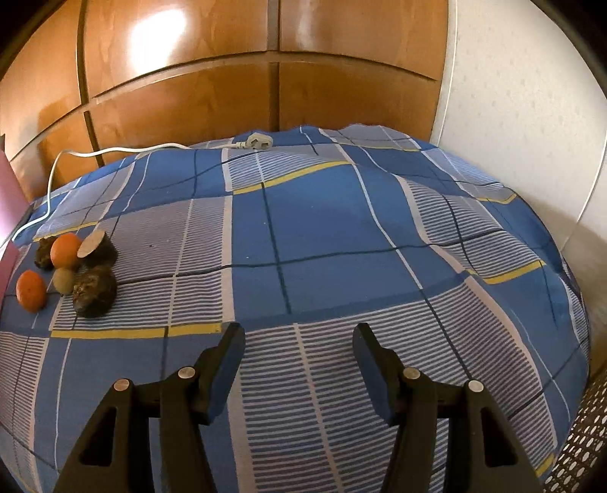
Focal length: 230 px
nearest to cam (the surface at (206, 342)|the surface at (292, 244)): the surface at (206, 342)
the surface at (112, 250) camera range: 15.7 centimeters
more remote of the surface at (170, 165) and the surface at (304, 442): the surface at (170, 165)
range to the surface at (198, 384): 6.8 centimeters
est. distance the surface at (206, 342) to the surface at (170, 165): 25.5 centimeters
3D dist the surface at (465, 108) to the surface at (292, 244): 50.7 centimeters
